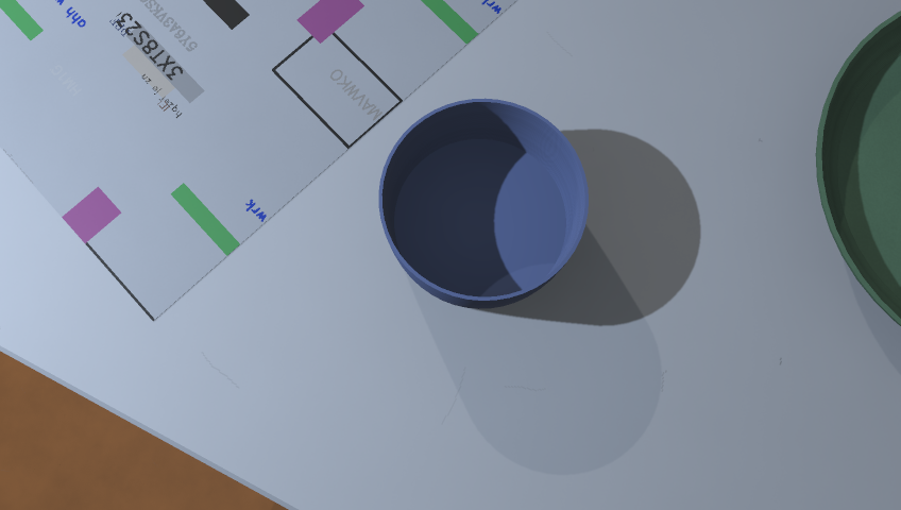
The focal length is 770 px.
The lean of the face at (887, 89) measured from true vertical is 90°.
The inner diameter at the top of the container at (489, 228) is 69 mm.
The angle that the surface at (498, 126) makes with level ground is 86°.
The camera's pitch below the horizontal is 78°.
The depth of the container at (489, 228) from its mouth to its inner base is 32 mm.
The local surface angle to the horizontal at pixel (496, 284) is 0°.
